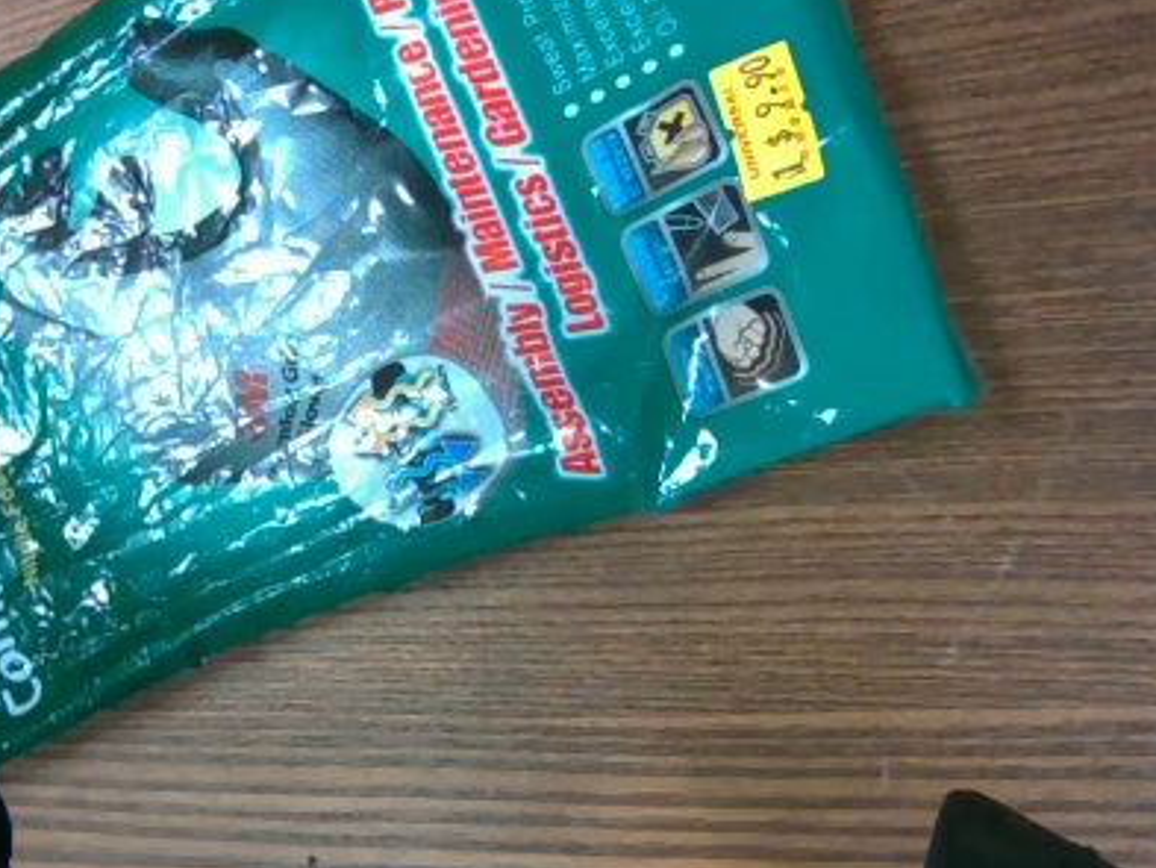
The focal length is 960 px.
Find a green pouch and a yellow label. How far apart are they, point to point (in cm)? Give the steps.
Green pouch: pixel (401, 257), depth ≈ 16.4 cm
Yellow label: pixel (754, 86), depth ≈ 14.2 cm
Gap in the image plane ≈ 5.8 cm
Depth gap = 16.4 - 14.2 = 2.2 cm
Total distance = sqrt(gap in the image plane^2 + depth gap^2) = sqrt(5.8^2 + 2.2^2) = 6.2 cm
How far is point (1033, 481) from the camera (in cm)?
14.8
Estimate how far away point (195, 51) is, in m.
0.176
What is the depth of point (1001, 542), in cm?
15.0
